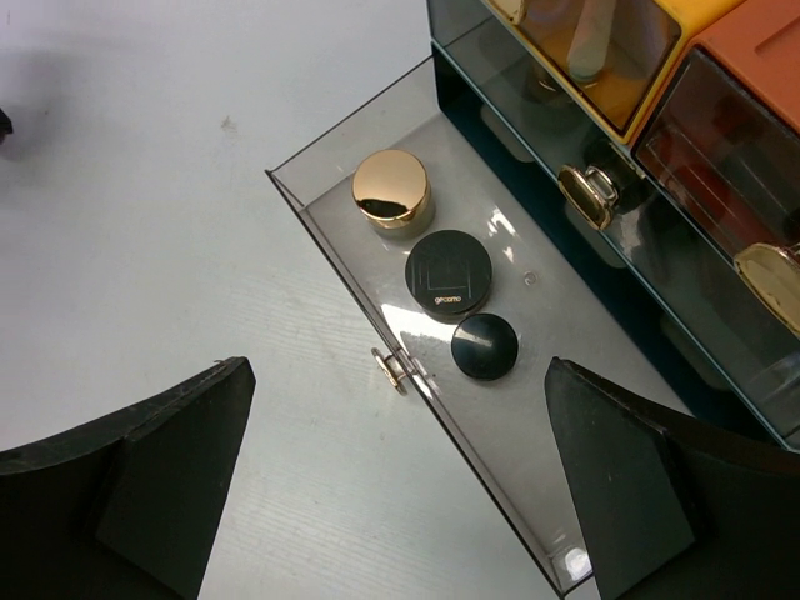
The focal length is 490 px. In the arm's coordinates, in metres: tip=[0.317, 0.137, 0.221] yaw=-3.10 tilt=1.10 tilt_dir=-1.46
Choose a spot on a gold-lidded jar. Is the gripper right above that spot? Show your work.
Gold-lidded jar: at (393, 186)
Where the gripper would land: (438, 397)
Gap right in the picture ≈ -0.026 m
Gap up in the picture ≈ 0.144 m
Picture right, in the arm's axes = (cos(yaw), sin(yaw)) = (cos(-3.10), sin(-3.10)) = (-0.999, -0.042)
Picture up, in the arm's axes = (-sin(yaw), cos(yaw)) = (0.042, -0.999)
Move = gap right × picture right + gap up × picture up = -0.026 × (-0.999, -0.042) + 0.144 × (0.042, -0.999) = (0.032, -0.143) m
Goal = tip + move = (0.317, 0.137) + (0.032, -0.143) = (0.349, -0.006) m
Length of the move = √(0.032² + (-0.143)²) = 0.147 m
Lined up (within 0.02 m)? 0.147 ≥ 0.02, so no
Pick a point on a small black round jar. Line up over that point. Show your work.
Small black round jar: at (485, 348)
Where the gripper would land: (438, 397)
Gap right in the picture ≈ 0.034 m
Gap up in the picture ≈ 0.031 m
Picture right, in the arm's axes = (cos(yaw), sin(yaw)) = (cos(-3.10), sin(-3.10)) = (-0.999, -0.042)
Picture up, in the arm's axes = (-sin(yaw), cos(yaw)) = (0.042, -0.999)
Move = gap right × picture right + gap up × picture up = 0.034 × (-0.999, -0.042) + 0.031 × (0.042, -0.999) = (-0.033, -0.032) m
Goal = tip + move = (0.317, 0.137) + (-0.033, -0.032) = (0.284, 0.105) m
Length of the move = √((-0.033)² + (-0.032)²) = 0.046 m
Lined up to begin with (within 0.02 m)? 0.046 ≥ 0.02, so no
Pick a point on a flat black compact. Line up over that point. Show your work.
Flat black compact: at (449, 273)
Where the gripper would land: (438, 397)
Gap right in the picture ≈ 0.011 m
Gap up in the picture ≈ 0.085 m
Picture right, in the arm's axes = (cos(yaw), sin(yaw)) = (cos(-3.10), sin(-3.10)) = (-0.999, -0.042)
Picture up, in the arm's axes = (-sin(yaw), cos(yaw)) = (0.042, -0.999)
Move = gap right × picture right + gap up × picture up = 0.011 × (-0.999, -0.042) + 0.085 × (0.042, -0.999) = (-0.007, -0.085) m
Goal = tip + move = (0.317, 0.137) + (-0.007, -0.085) = (0.310, 0.052) m
Length of the move = √((-0.007)² + (-0.085)²) = 0.085 m
Lined up to begin with (within 0.02 m)? 0.085 ≥ 0.02, so no
